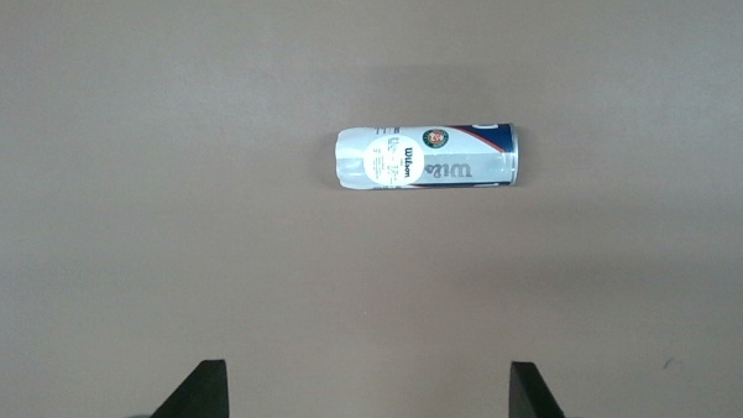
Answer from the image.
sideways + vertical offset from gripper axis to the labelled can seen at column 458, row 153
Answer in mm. Move 76 mm right and 90 mm up.
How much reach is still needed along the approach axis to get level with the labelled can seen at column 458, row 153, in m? 0.39 m more.
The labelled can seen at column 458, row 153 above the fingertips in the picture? Yes.
